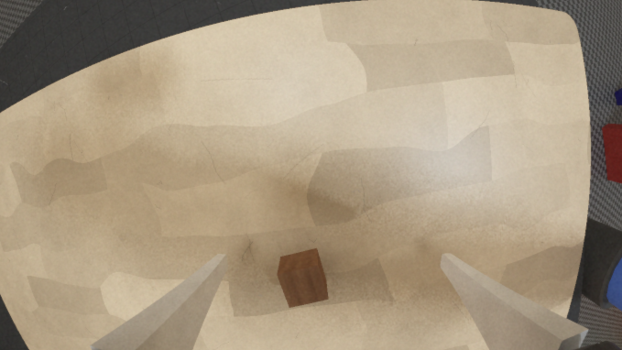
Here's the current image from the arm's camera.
In the gripper's forward direction, the gap from the tips to pixel (580, 232) measures 3 in.
In the plane at right angles to the fingers, the tool must move to align with the cube seen at (302, 278) by 1 in left and 1 in down.
From the hand's current position, pixel (580, 232) is to the right.
Lining my fingers up with pixel (223, 70) takes a sideways move of 3 in left.
As shown by the wrist cam, the gripper reaches pixel (384, 316) in aim by moving down.
Measured from the camera, the cube seen at (302, 278) is 7 in away.
In this camera frame, the fingers aim at pixel (223, 70) once they move up.
